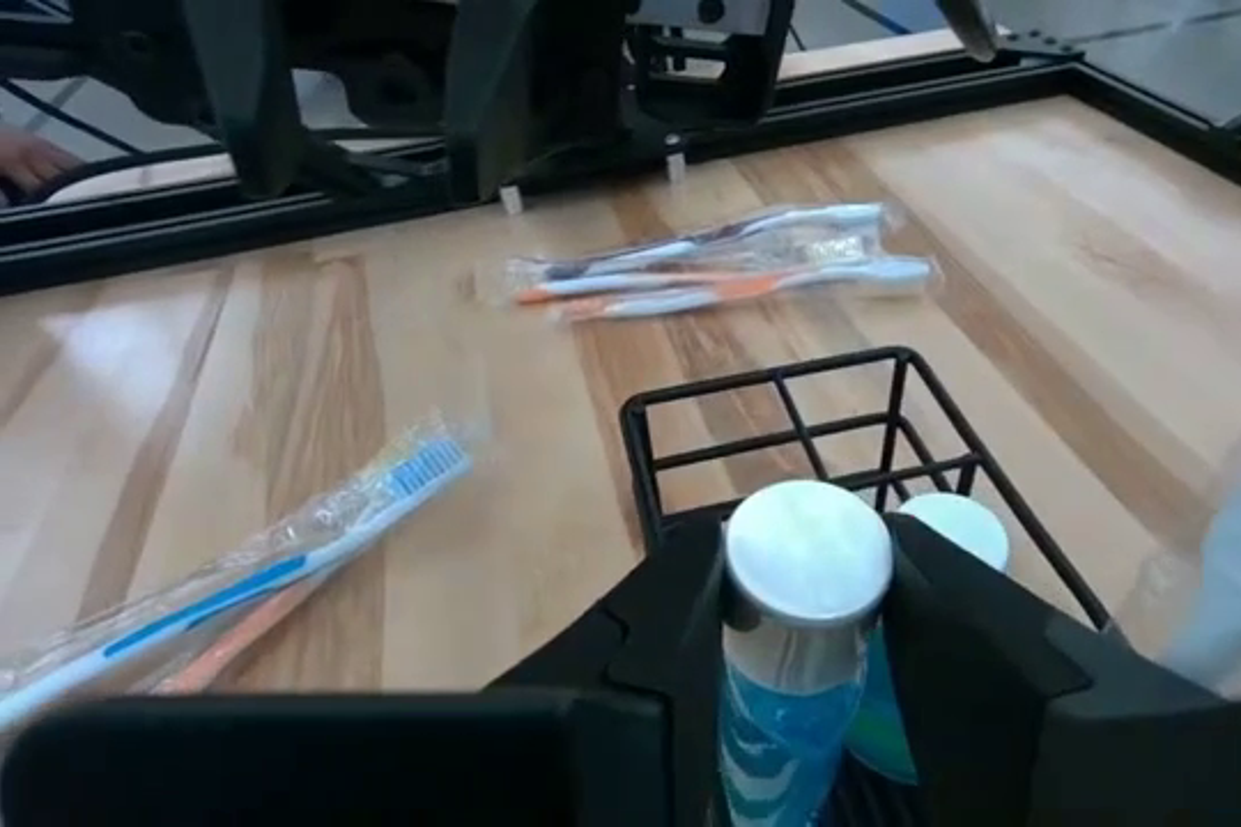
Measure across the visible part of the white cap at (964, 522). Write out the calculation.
Physical size ≈ 1.9 cm
Edge pixels: (920, 496), (1007, 548)
Size in the image = √((1007 − 920)² + (548 − 496)²) = 101 px
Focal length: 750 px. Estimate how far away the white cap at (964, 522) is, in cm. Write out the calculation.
Depth = focal length × physical size / size in the image = 750 × 1.9 / 101 = 14.1 cm
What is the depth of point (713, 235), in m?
0.42
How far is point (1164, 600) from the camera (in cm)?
24.4
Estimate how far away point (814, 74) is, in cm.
56.5
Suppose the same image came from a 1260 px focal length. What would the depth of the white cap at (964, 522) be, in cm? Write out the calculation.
Depth = focal length × physical size / size in the image = 1260 × 1.9 / 101 = 23.7 cm
